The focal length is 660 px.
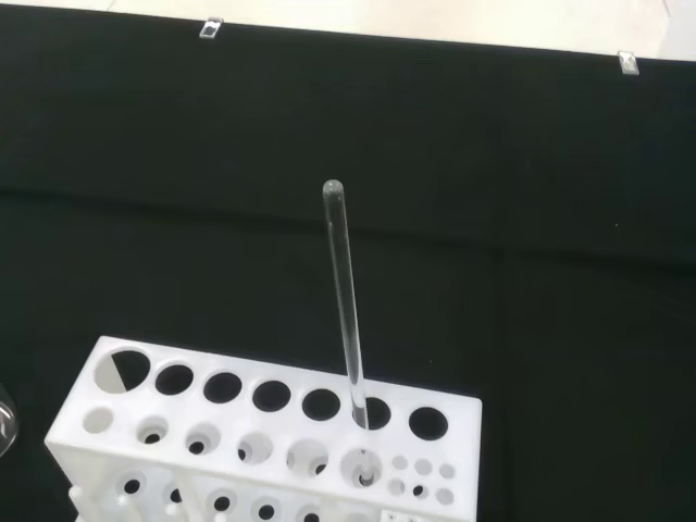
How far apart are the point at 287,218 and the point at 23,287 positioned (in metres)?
0.22

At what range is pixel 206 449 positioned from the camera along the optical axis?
0.36 m

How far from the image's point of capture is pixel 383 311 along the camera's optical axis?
0.52m

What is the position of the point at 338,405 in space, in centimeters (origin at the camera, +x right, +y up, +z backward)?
(-0.7, -8.1, -37.6)

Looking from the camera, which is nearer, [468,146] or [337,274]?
[337,274]

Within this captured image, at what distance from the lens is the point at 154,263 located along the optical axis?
551 millimetres

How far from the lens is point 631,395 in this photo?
1.558 feet

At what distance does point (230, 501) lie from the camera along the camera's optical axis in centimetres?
41.8

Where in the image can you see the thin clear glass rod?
(346, 306)

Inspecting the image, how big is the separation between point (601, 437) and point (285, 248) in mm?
284

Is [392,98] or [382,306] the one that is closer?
[382,306]

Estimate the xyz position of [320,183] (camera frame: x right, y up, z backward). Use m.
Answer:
(-0.029, 0.074, -0.624)

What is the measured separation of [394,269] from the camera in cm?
55.2

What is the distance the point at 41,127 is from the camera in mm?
672

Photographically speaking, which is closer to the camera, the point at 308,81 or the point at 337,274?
the point at 337,274

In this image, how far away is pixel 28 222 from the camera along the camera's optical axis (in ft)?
1.91

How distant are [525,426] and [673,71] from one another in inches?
20.45

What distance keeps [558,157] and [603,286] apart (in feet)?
0.55
